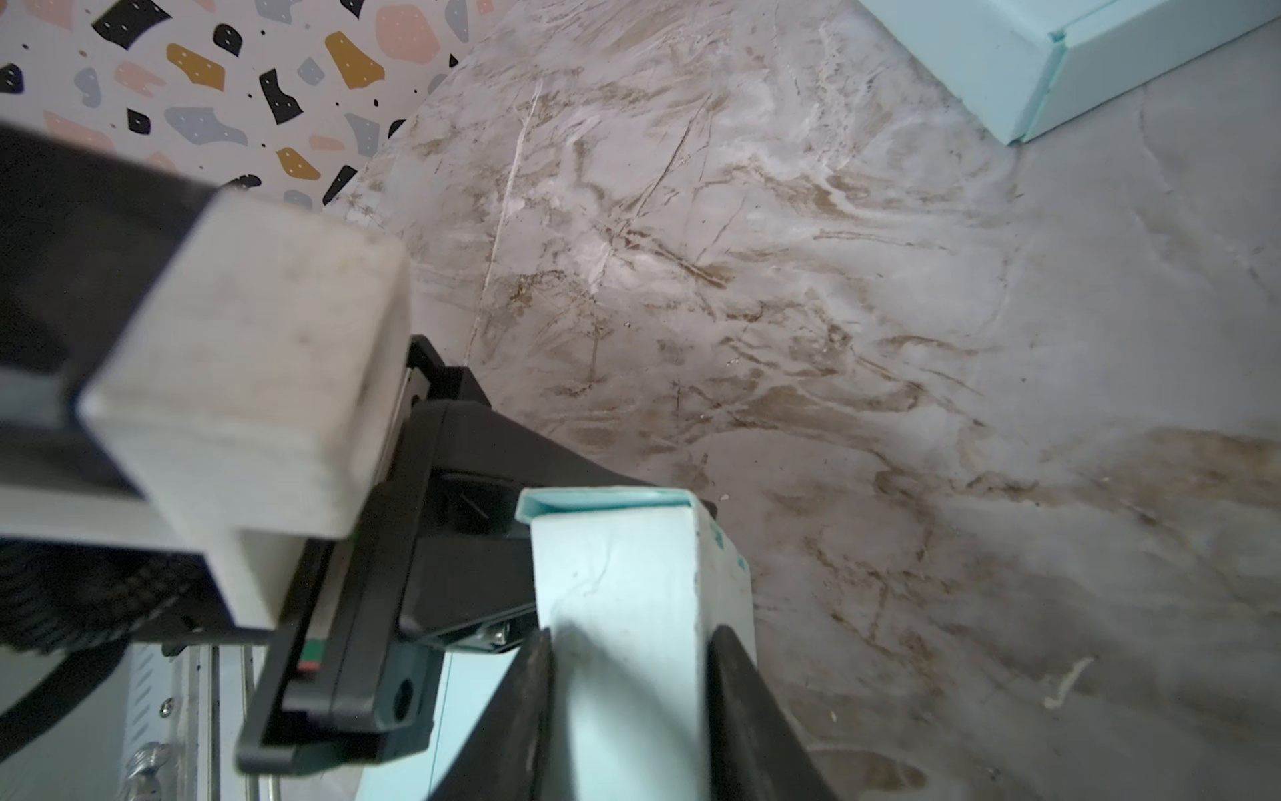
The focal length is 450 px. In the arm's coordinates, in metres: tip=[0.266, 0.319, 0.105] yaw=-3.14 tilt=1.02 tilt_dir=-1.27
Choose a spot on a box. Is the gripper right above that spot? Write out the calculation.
Box: pixel (609, 555)
Going straight down, the gripper lands at: (624, 652)
Error right in the image ≈ 0.003 m
Error up in the image ≈ 0.017 m
Image right, in the arm's axes = (cos(yaw), sin(yaw)) = (cos(-3.14), sin(-3.14)) = (-1.000, -0.002)
Image up, in the arm's axes = (-sin(yaw), cos(yaw)) = (0.002, -1.000)
Move = error right × image right + error up × image up = 0.003 × (-1.000, -0.002) + 0.017 × (0.002, -1.000) = (-0.003, -0.017) m
Target = tip + move = (0.266, 0.319) + (-0.003, -0.017) = (0.263, 0.302) m
Length of the move = √((-0.003)² + (-0.017)²) = 0.017 m
Lined up (within 0.02 m)? 0.017 < 0.02, so yes
